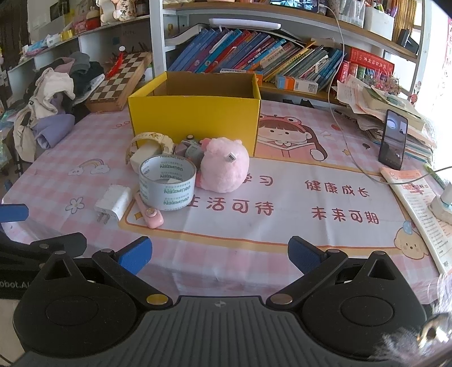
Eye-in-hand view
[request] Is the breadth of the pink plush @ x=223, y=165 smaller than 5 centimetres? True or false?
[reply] False.
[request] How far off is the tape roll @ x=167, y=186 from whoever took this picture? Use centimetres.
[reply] 26.1
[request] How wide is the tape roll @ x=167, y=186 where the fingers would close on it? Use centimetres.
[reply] 7.7
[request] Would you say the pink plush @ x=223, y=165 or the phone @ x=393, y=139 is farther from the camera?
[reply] phone
